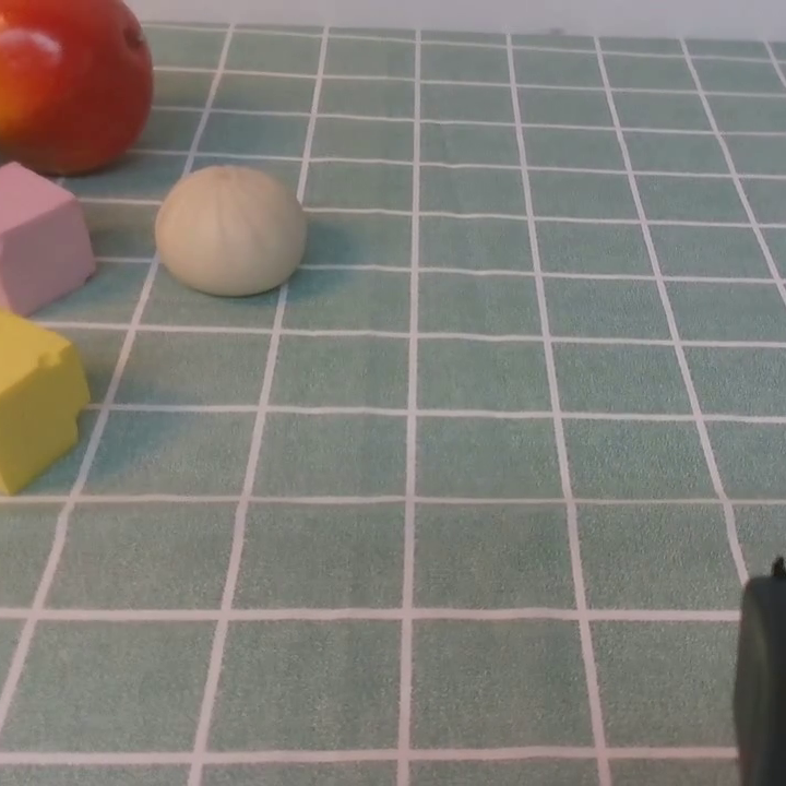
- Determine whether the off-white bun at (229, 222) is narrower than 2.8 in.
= Yes.
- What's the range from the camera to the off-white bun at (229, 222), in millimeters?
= 344
